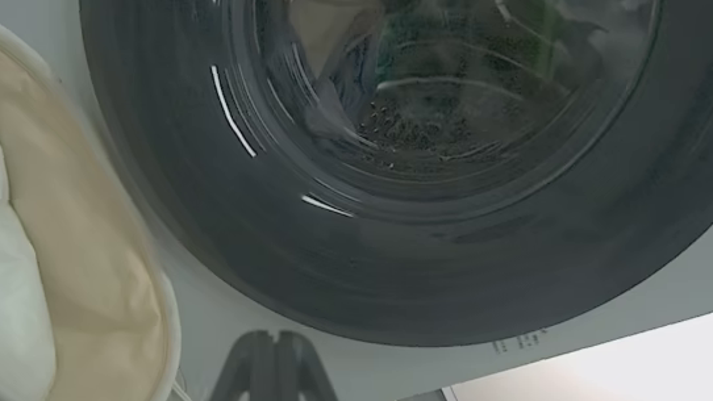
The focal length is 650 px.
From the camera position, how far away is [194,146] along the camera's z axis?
0.498 metres

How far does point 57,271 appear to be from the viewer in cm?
55.3

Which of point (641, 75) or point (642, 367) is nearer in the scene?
point (641, 75)

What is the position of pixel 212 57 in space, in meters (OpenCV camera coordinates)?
(-0.114, -0.111, 0.512)

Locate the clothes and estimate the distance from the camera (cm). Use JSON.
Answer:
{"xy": [324, 40], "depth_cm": 60.7}

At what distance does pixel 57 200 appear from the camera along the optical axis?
53.7 centimetres

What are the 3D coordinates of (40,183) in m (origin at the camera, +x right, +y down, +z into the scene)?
(-0.273, -0.015, 0.534)

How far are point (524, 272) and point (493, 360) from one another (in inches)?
4.03

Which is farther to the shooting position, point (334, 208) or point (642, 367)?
point (642, 367)

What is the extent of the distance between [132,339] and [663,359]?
1.519 m

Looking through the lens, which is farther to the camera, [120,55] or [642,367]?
[642,367]

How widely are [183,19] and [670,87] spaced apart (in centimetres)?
34.5

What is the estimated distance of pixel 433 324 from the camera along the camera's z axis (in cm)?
51.7

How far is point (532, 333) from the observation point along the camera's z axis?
51.8 centimetres

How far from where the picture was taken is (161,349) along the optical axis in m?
0.505

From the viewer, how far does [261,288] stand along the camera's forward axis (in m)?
0.521

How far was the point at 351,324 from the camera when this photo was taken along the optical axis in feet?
1.721

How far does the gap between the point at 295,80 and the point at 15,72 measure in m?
0.235
